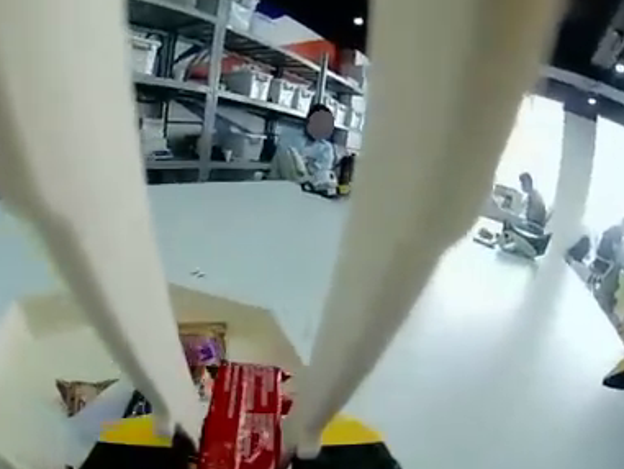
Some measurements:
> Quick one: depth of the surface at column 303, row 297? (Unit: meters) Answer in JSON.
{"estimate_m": 0.37}
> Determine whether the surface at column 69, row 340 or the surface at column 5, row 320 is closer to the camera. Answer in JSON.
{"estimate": "surface at column 5, row 320"}
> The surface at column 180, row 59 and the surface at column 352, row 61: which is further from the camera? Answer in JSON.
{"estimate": "surface at column 352, row 61"}
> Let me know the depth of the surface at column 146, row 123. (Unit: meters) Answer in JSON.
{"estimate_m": 2.20}
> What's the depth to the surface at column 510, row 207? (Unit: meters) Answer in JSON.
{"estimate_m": 3.01}
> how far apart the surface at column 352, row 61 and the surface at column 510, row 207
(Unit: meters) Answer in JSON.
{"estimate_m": 2.73}
